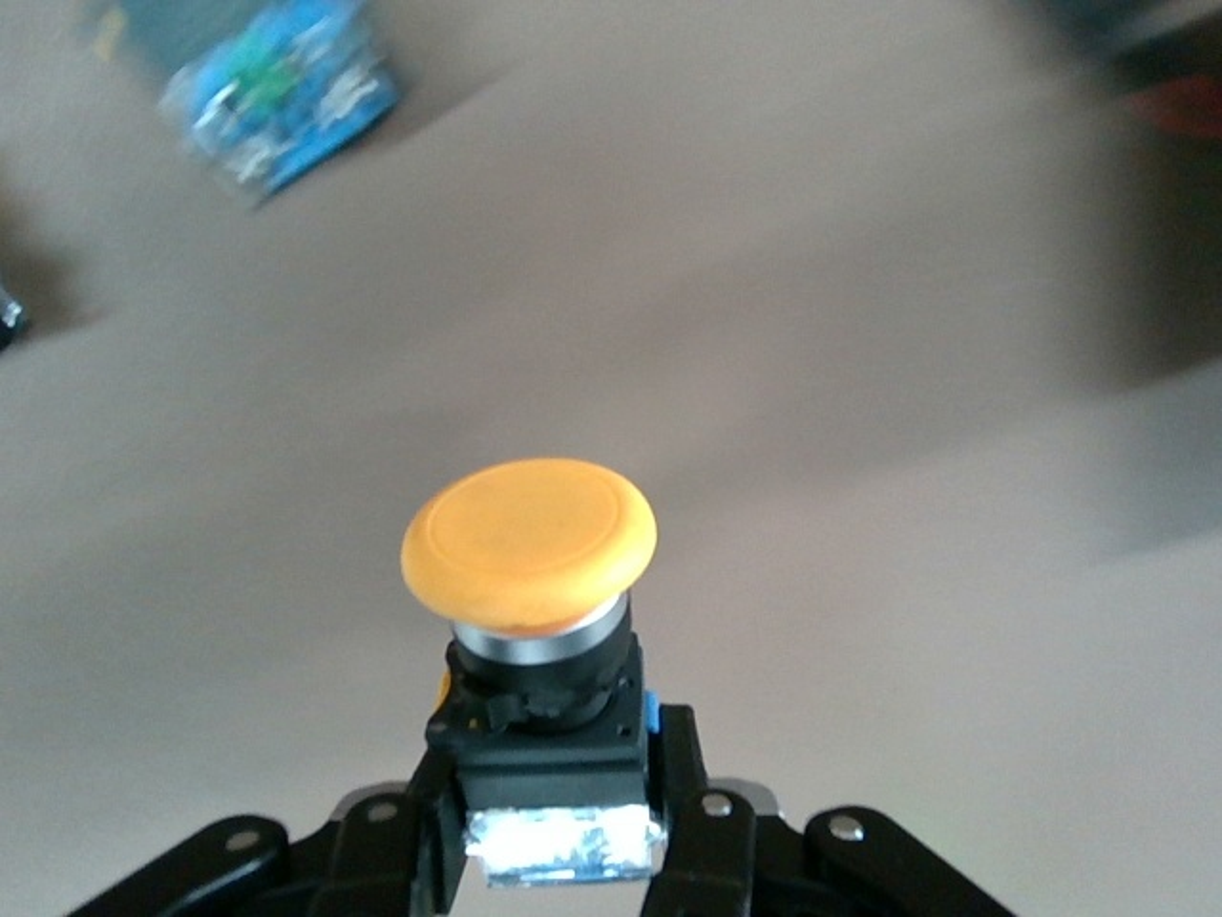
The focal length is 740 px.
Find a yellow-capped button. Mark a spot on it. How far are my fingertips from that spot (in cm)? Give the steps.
Where the fingertips would meet: pixel (570, 746), depth ≈ 16.4 cm
Yellow-capped button: pixel (527, 543), depth ≈ 10.4 cm
Forward = object depth − fingertip depth = 10.4 − 16.4 = -6.0 cm
Right of the fingertips ≈ -0.2 cm
Down from the fingertips ≈ -5.2 cm
Distance = √(forward² + right² + down²) = √((-6.0)² + (-0.2)² + (-5.2)²) = 7.9 cm
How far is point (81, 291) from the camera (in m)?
0.189
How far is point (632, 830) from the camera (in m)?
0.128
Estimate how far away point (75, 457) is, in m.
0.217
